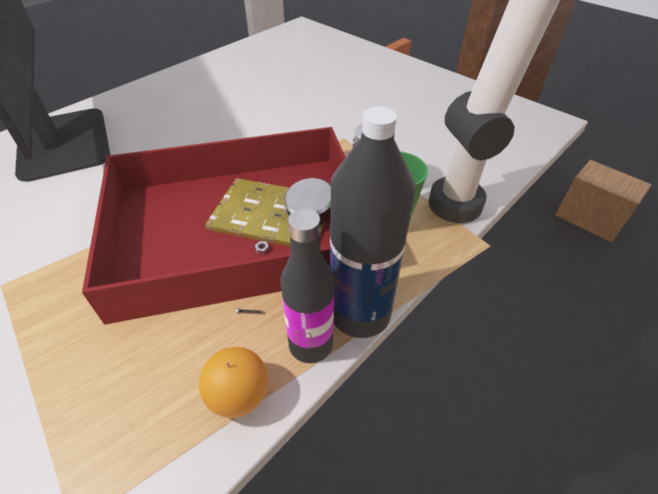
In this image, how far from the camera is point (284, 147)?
0.810 m

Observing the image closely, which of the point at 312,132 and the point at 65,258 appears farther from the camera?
the point at 312,132

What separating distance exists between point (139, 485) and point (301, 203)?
43.2 cm

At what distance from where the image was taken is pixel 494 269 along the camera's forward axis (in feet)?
5.949

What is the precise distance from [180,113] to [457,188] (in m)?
0.648

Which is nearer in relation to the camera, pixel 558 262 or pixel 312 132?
pixel 312 132

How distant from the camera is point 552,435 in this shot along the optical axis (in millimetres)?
1356

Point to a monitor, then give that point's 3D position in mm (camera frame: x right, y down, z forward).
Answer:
[69, 131], at (-549, -244, 913)

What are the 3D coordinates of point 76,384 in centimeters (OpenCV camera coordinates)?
(-31.8, 17.2, 54.3)

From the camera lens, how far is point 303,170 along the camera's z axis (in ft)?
2.736

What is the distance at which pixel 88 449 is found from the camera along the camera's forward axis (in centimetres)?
49.1

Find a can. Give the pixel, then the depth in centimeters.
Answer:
(310, 198), 70.4 centimeters

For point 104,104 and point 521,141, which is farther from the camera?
point 104,104

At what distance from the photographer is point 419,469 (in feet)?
4.227

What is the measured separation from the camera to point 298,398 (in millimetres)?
532

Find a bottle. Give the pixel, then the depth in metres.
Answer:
(369,226), 0.433 metres

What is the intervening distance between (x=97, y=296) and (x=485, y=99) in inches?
22.98

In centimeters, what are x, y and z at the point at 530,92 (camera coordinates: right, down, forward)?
(99.9, -76.3, 213.8)

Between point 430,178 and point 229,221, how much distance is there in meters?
0.386

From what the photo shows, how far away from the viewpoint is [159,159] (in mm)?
766
